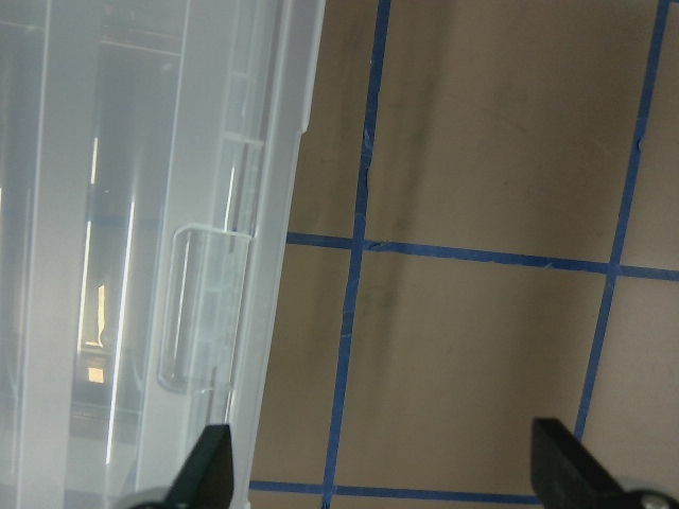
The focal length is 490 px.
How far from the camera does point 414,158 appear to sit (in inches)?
16.47

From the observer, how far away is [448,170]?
422 millimetres

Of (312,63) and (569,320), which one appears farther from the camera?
(569,320)

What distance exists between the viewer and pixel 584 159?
429mm

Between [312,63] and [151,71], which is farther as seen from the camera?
[151,71]

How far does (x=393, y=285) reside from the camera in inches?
17.21

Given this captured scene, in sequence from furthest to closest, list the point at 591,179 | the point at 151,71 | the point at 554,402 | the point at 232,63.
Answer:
the point at 554,402 > the point at 591,179 > the point at 151,71 > the point at 232,63

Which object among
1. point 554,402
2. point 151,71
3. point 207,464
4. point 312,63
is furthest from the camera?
point 554,402

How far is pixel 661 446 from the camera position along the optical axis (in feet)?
1.599

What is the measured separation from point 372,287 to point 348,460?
0.555 feet

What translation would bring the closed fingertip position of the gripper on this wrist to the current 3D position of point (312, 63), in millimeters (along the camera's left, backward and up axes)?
(25, -69, 147)

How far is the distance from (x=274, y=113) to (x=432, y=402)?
0.326 meters

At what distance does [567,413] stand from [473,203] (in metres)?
0.226

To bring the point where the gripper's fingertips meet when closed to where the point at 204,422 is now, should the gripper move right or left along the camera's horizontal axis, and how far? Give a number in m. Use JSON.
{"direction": "left", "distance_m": 0.090}

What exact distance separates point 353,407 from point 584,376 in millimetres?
220

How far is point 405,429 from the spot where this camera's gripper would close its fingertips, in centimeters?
32.6

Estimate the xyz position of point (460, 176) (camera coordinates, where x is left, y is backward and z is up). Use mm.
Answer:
(-102, -424, 67)

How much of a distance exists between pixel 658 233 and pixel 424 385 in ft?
0.830

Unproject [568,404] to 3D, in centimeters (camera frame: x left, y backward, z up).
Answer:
(-21.6, -47.1, -14.4)

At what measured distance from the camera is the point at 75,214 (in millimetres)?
326

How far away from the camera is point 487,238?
1.429 feet

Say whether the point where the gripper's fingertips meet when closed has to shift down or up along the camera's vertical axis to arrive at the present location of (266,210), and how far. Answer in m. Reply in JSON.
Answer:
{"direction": "up", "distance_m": 0.080}

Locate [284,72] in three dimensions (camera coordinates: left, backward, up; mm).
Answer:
(26, -229, 84)

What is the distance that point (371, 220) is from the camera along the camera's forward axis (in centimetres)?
42.5

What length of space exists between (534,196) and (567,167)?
0.124 feet

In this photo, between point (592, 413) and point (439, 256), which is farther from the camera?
point (592, 413)

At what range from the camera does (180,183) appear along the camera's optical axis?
11.88 inches
